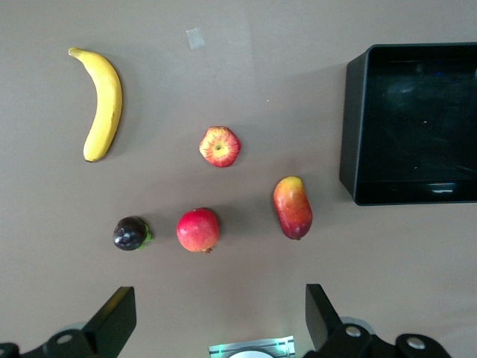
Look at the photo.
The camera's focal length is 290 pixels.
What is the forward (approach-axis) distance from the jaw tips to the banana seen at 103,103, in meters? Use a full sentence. The fingertips would draw even with the banana seen at 103,103 after a forward move of 0.333 meters.
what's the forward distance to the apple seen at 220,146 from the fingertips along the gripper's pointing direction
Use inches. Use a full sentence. The approach-axis offset between the TCP and the apple seen at 220,146 is 12.6 inches.
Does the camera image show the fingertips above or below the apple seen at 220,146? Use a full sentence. The fingertips appear below the apple seen at 220,146 in the camera image.
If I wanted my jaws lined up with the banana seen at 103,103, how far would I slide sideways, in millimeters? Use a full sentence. Relative to the jaws, the side-to-side position of the banana seen at 103,103 is 221 millimeters left.
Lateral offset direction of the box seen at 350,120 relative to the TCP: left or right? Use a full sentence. With the gripper as reference, the box seen at 350,120 sits to the right.
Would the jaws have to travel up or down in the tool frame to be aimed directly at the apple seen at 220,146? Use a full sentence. To aim directly at the apple seen at 220,146, the end effector must shift, in its own frame, up.
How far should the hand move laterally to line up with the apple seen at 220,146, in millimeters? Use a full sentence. Taken left-right from the claw, the apple seen at 220,146 is located 23 millimeters left.
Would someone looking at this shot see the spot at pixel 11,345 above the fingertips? No.
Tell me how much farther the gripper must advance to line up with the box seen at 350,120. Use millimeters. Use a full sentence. For the fingertips to be even with the box seen at 350,120, the arm must advance 330 millimeters.
